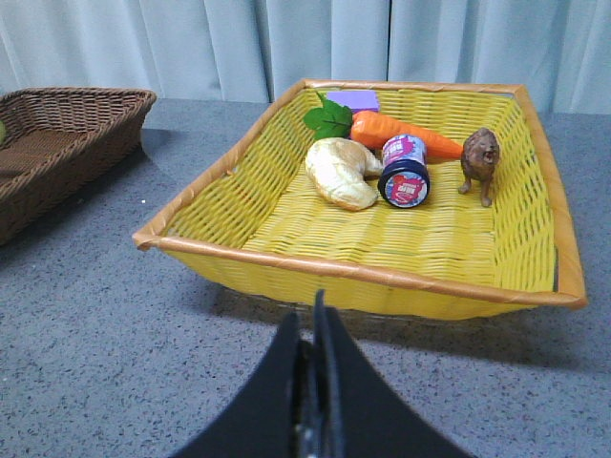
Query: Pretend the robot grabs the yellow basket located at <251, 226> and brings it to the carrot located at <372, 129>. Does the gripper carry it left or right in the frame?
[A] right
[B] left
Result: [A]
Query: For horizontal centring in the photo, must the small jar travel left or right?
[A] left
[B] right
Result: [A]
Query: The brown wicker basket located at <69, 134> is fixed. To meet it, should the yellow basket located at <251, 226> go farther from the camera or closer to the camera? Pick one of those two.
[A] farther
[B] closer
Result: [A]
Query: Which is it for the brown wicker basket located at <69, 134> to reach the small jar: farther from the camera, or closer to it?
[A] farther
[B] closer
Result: [B]
